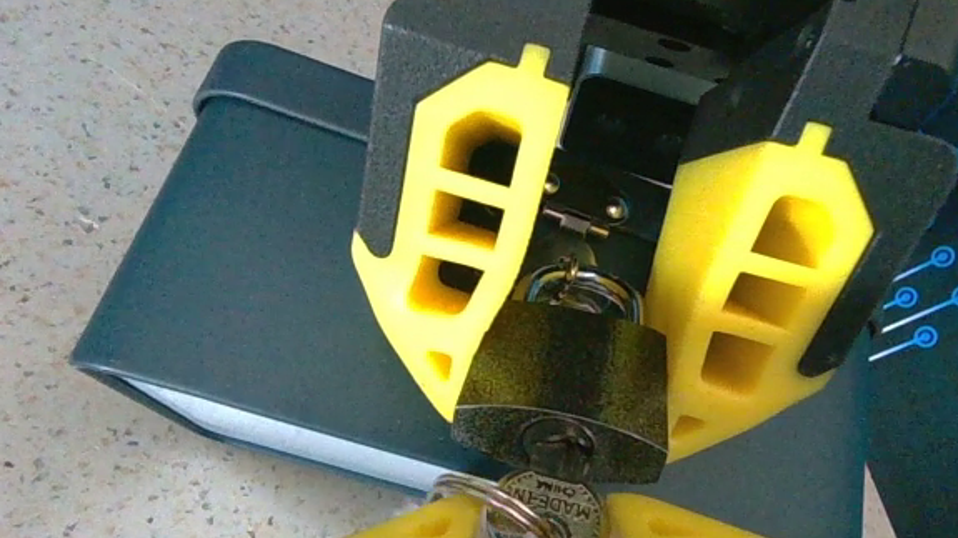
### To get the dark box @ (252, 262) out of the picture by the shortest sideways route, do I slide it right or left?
Left

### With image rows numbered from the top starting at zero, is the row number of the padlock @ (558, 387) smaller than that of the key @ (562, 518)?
Yes

